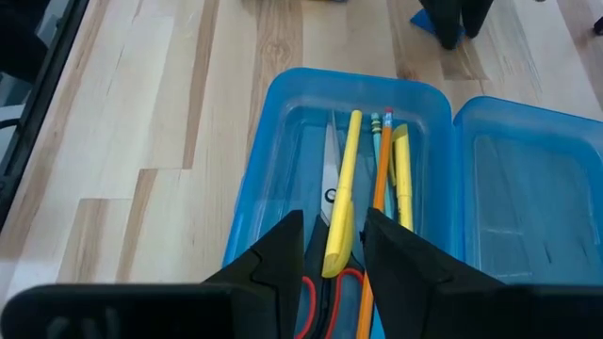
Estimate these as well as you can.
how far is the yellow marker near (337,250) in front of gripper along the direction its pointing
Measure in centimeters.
The yellow marker near (337,250): 7.4 cm.

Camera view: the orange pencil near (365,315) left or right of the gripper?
Pretty sure it's right.

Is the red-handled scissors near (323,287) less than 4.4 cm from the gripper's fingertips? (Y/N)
N.

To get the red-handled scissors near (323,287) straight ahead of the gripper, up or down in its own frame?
Move the gripper down.

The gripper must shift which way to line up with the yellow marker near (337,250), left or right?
My answer: right.

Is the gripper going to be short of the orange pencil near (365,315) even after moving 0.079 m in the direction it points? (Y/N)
N.

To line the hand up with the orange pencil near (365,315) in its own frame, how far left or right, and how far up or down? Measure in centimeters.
Move the gripper 2.9 cm to the right and 10.4 cm down.

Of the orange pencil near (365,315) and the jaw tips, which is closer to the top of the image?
The jaw tips are nearer the top of the image than the orange pencil near (365,315).

